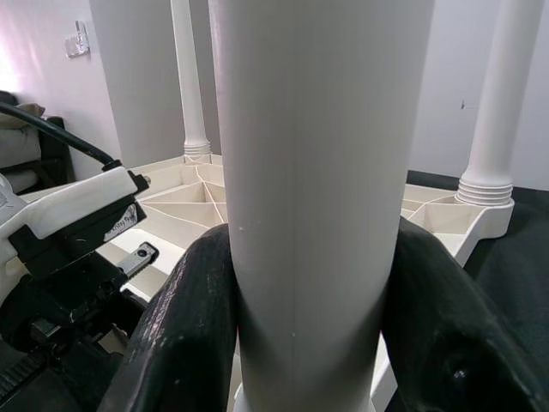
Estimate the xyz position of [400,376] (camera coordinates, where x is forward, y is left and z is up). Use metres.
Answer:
(0.061, -0.022, -0.031)

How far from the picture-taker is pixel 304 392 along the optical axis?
0.226 ft

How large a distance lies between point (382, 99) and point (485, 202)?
1.103 feet

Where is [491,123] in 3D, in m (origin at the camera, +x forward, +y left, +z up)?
(0.322, -0.205, 0.077)

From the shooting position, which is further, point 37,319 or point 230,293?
point 37,319

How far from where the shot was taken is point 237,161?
0.062 m

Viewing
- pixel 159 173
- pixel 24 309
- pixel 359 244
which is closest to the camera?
pixel 359 244

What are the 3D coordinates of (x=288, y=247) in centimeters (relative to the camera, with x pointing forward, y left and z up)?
(6.0, -0.2, -0.8)

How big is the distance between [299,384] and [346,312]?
0.060ft

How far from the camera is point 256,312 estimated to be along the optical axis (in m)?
0.068

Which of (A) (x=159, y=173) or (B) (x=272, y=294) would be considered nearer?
(B) (x=272, y=294)

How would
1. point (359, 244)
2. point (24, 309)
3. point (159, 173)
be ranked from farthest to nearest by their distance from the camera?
point (159, 173), point (24, 309), point (359, 244)

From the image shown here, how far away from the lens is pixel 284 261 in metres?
0.061

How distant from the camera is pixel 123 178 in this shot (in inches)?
6.14

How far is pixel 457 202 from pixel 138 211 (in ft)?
1.009

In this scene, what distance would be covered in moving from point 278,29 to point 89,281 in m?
0.167

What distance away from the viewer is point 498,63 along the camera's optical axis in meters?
0.310

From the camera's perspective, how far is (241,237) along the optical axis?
2.56 inches

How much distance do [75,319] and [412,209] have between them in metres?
0.318

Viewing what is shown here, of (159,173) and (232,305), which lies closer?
(232,305)

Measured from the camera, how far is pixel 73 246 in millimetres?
134

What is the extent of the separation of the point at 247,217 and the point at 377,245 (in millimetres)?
24

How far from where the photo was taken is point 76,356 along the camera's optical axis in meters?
0.166
